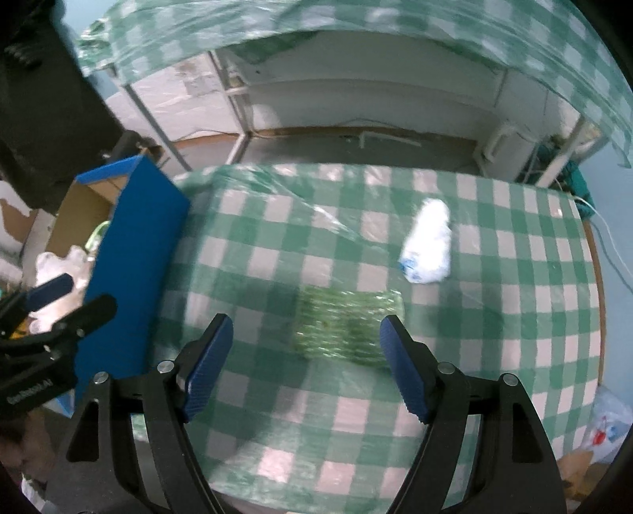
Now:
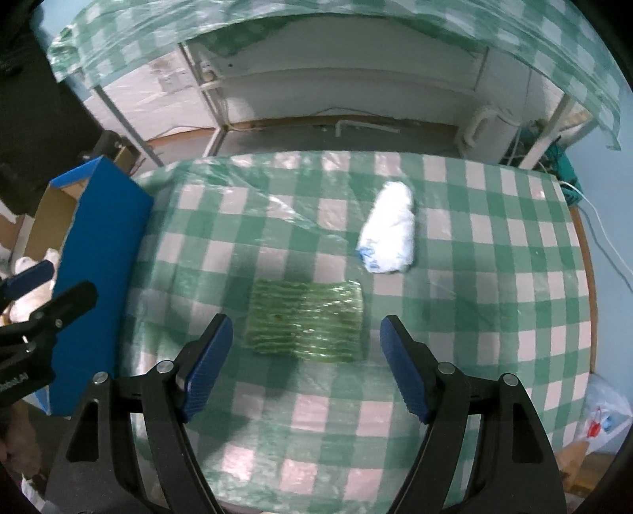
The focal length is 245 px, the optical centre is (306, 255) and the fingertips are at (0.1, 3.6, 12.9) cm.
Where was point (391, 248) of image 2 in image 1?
[433, 260]
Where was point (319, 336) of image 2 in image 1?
[363, 341]
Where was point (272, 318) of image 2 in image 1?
[319, 324]
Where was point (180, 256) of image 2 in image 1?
[224, 261]
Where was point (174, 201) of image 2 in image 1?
[215, 206]
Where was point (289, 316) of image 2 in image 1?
[335, 322]
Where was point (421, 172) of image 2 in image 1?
[454, 189]
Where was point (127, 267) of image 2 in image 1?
[162, 269]
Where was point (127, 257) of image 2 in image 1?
[162, 259]
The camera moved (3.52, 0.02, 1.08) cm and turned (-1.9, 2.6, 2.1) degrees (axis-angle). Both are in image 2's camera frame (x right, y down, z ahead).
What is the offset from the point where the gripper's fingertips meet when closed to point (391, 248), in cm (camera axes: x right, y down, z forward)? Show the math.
Match in image 1: (433, 260)
Lens distortion: too large to triangulate
Estimated depth ≈ 20.0 cm
Right of the camera ≈ 7.2 cm
Down from the camera ≈ -0.7 cm
From the fingertips = (right, down, depth) - fingertips = (7.2, -0.7, 20.0) - (0.1, 3.6, 12.9) = (7.1, -4.3, 7.1) cm
Between the fingers? no
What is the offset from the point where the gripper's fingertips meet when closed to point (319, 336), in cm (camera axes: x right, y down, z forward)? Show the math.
Match in image 1: (363, 341)
Lens distortion: too large to triangulate
Estimated depth ≈ 20.4 cm
Right of the camera ≈ 1.1 cm
Down from the camera ≈ 7.0 cm
From the fingertips = (right, down, depth) - fingertips = (1.1, 7.0, 20.4) - (0.1, 3.6, 12.9) = (1.0, 3.4, 7.5) cm
Between the fingers? no
